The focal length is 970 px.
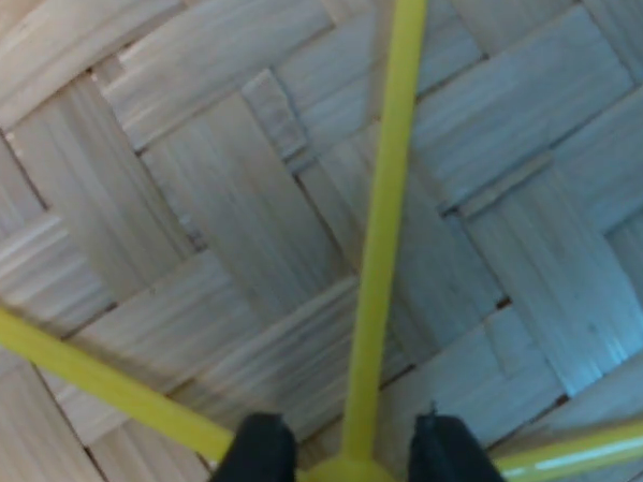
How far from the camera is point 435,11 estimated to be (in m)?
0.138

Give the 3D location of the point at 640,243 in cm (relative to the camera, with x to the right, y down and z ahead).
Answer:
(4.6, 0.0, 14.1)

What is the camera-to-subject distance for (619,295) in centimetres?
14.0

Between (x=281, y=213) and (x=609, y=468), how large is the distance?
0.195ft

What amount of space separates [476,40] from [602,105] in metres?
0.021

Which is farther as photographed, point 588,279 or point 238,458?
point 588,279

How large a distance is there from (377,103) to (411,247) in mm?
21

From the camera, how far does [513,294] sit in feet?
0.455

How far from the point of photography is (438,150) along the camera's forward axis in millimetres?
138

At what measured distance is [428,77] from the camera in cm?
13.9

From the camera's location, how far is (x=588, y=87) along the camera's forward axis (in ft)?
0.459

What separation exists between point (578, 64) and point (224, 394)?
0.226 ft

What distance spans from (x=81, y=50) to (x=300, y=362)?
0.054 m

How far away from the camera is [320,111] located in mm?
138

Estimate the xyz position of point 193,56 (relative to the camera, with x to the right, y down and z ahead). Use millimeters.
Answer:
(-18, -26, 137)

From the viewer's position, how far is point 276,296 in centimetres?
13.6

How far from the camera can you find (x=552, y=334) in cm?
13.9

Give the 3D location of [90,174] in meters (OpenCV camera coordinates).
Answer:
(-0.032, -0.009, 0.137)

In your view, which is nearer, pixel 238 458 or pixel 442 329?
pixel 238 458

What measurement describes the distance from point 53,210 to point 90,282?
11 millimetres

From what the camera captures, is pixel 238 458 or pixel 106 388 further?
pixel 106 388
